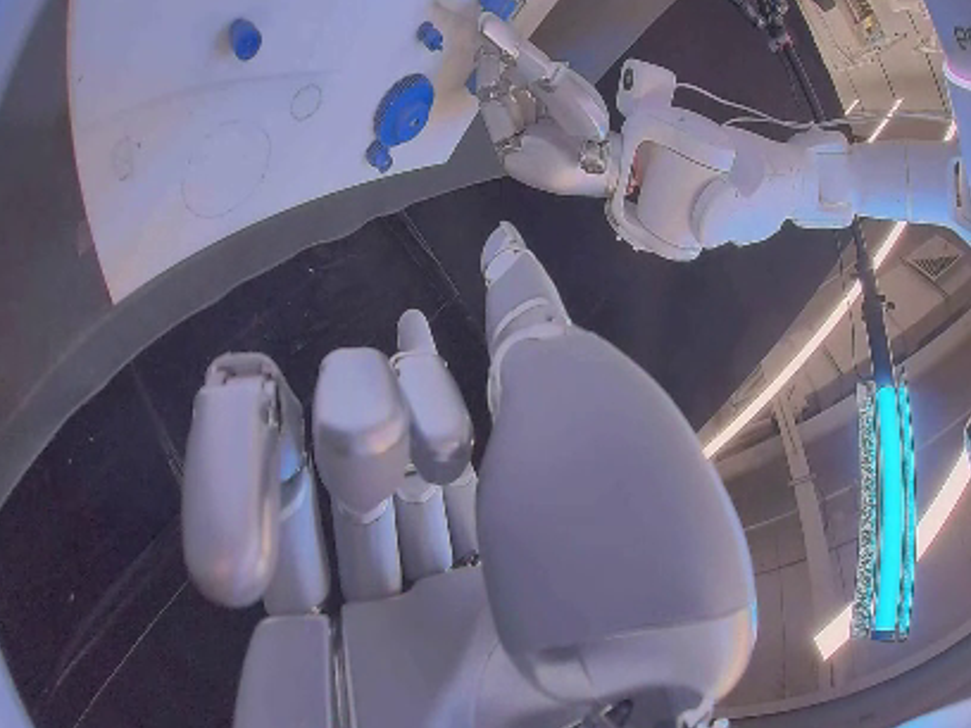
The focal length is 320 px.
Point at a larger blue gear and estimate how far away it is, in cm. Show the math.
Position in the image: (405, 110)
Endpoints: (384, 141), (425, 80)
Size in the image = √((425 − 384)² + (141 − 80)²) = 73 px
Real size ≈ 5.6 cm
Distance from the camera = focal length × real size ÷ size in the image = 320 × 5.6 ÷ 73 = 24.5 cm
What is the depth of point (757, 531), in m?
2.16
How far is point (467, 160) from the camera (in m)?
0.47
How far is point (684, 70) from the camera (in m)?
0.52
